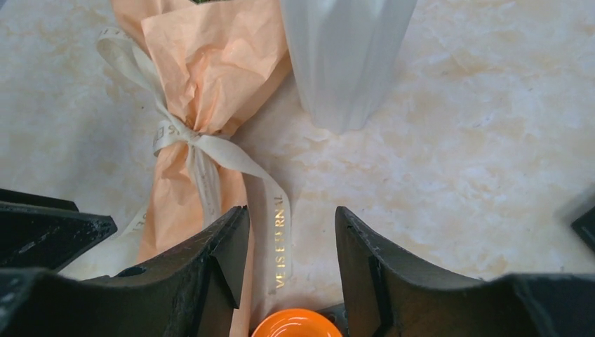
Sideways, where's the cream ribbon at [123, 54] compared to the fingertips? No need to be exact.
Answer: left 17 centimetres
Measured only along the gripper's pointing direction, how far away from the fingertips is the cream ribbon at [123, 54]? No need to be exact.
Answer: ~20 centimetres
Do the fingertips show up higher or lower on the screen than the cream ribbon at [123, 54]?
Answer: lower
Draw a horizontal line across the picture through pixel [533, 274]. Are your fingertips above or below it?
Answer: above
